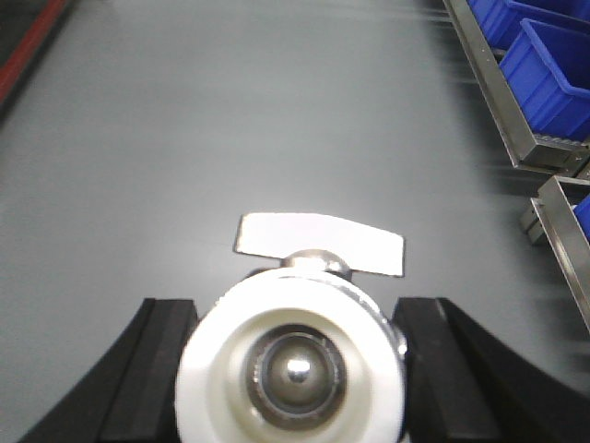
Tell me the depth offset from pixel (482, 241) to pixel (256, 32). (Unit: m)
0.67 m.
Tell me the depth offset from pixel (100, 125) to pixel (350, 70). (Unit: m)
0.38 m.
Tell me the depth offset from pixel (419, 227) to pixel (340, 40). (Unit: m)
0.69 m.
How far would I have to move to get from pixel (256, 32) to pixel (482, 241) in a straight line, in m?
1.39 m.
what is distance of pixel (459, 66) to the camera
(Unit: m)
2.14 m.
